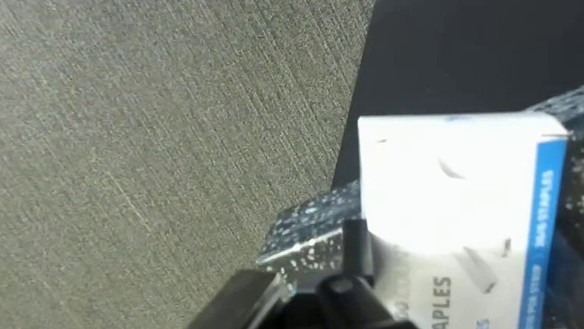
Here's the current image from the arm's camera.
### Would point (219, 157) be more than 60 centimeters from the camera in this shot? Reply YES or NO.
YES

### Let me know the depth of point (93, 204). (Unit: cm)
Somewhere near 123.5 centimeters.

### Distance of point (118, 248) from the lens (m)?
The camera is 1.267 meters from point (118, 248).

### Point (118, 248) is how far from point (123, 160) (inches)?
Looks like 8.3 inches.

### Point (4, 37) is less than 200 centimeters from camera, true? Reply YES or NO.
YES

